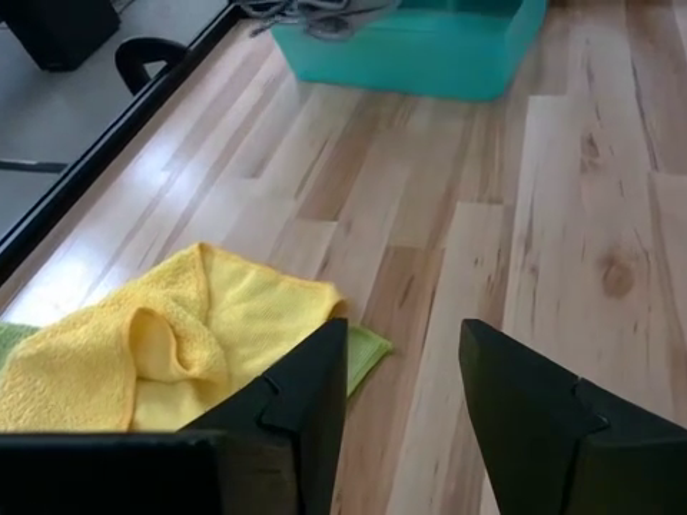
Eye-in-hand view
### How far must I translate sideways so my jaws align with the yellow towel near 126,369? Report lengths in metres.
Left by 0.155 metres.

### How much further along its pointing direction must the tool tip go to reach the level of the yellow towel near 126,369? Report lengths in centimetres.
Roughly 13.9 centimetres.

